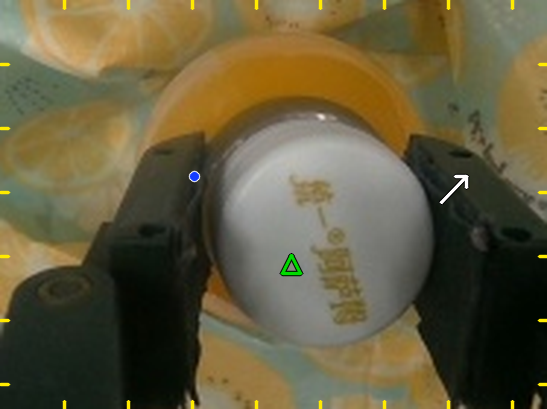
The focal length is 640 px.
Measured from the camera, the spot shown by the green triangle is 3.5 in away.
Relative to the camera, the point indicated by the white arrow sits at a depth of 3.6 in.
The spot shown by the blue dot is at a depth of 3.7 in.
